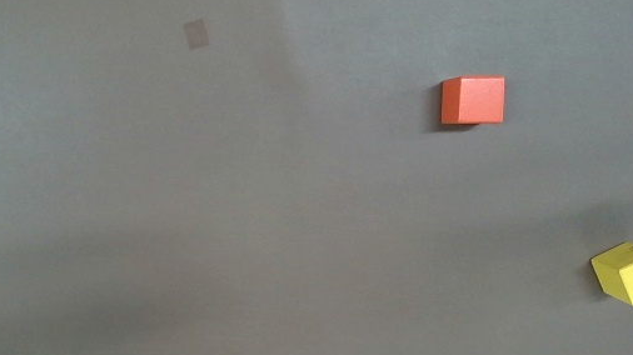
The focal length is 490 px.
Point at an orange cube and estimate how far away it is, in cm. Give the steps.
Position in the image: (474, 101)
Edges: (472, 77), (473, 124)
Span in the image = sqrt((473 - 472)**2 + (124 - 77)**2) = 47 px
Actual span ~ 5.0 cm
Distance = focal length * actual span / span in the image = 490 * 5.0 / 47 = 52.1 cm
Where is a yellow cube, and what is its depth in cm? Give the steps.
Position in the image: (624, 273)
Edges: (619, 244), (619, 300)
Span in the image = 300 - 244 = 56 px
Actual span ~ 6.7 cm
Distance = focal length * actual span / span in the image = 490 * 6.7 / 56 = 58.6 cm
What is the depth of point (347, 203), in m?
0.571
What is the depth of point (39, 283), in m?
0.580
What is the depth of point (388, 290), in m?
0.590
